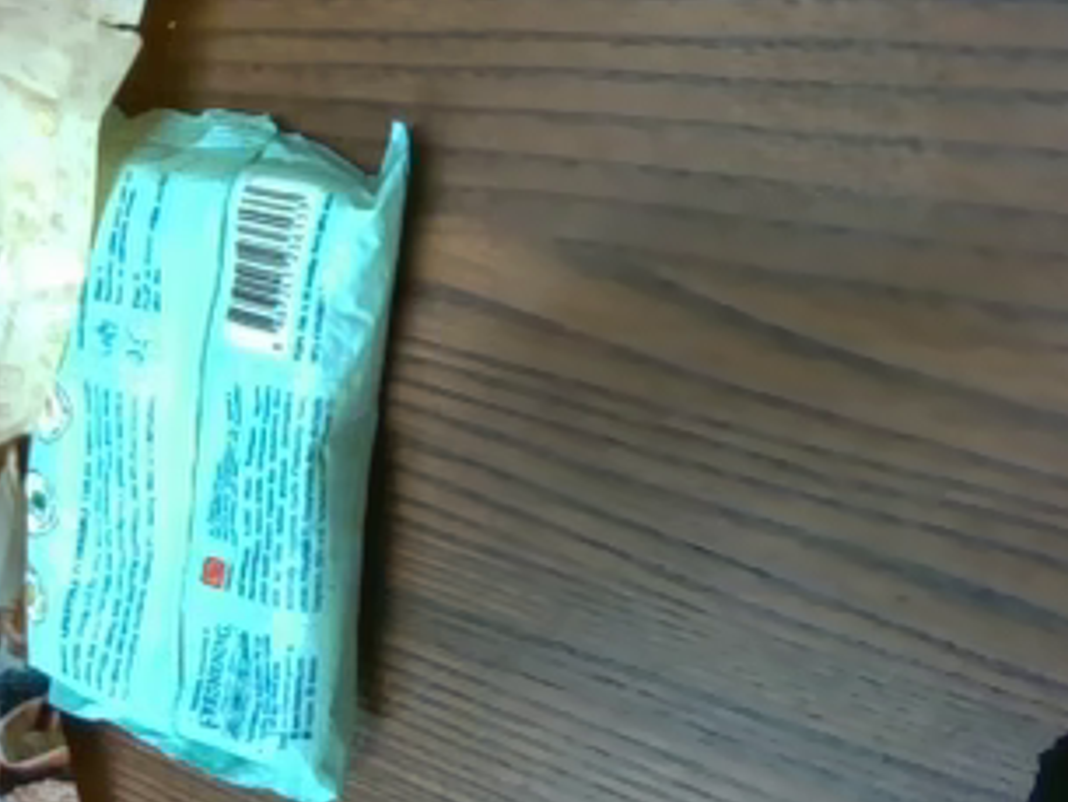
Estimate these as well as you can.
The range from the camera to the teal packet is 206 mm.
The object referred to as the teal packet is roughly 122 mm long.
